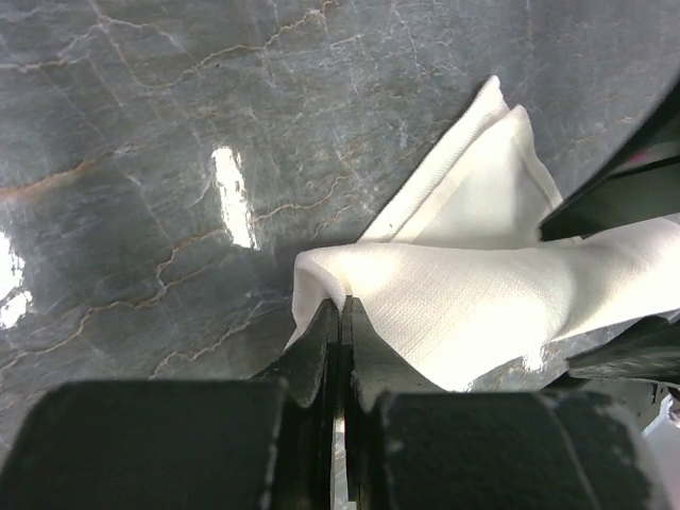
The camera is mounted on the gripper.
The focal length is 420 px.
How far do I need to slide sideways to line up with the white cloth @ 459,286?
=> Right: 0.046 m.
Looking down the gripper's axis, how far ahead of the tips is the white cloth @ 459,286?
=> About 0.015 m.
